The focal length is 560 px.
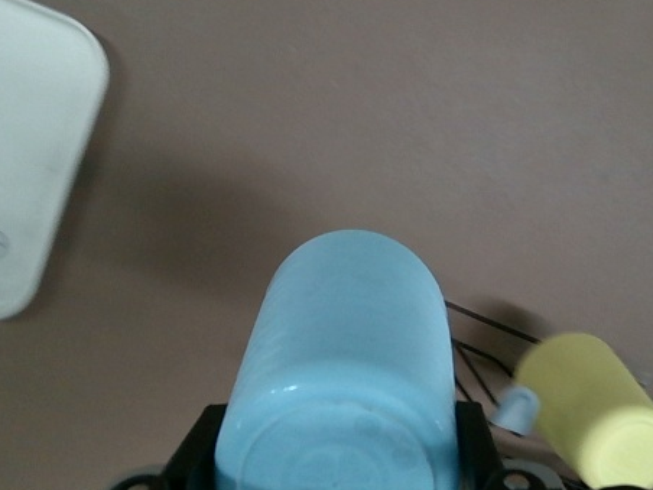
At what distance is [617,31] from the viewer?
1.315ft

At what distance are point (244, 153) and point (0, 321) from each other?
0.708 ft

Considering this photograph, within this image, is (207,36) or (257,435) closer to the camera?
(257,435)

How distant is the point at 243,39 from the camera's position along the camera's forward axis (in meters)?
0.394

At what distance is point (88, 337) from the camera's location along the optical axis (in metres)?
0.438

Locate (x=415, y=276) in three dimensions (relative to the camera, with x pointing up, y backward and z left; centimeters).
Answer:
(-1.0, -18.0, -2.9)

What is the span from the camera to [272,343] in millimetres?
146

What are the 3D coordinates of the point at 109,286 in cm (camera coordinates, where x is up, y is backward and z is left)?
(-3.0, -43.0, 15.9)

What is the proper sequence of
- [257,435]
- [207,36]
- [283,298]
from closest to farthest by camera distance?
[257,435]
[283,298]
[207,36]

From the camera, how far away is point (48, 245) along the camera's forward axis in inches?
16.50

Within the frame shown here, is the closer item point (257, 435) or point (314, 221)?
point (257, 435)

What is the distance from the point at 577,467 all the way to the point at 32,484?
15.78 inches

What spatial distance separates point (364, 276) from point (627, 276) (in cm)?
36.9

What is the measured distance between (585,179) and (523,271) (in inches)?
3.47

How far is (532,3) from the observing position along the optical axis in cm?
39.4

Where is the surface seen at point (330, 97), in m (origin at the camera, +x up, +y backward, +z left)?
(0.108, -0.405, -0.003)

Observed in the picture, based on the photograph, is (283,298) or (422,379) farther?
(283,298)

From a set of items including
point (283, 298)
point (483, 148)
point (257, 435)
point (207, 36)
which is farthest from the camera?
point (483, 148)

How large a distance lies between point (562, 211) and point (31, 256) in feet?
1.314

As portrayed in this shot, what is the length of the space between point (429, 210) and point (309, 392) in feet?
1.055

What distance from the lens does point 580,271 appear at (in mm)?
444

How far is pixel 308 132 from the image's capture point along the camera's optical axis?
0.410 metres

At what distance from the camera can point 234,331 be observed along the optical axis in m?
0.442
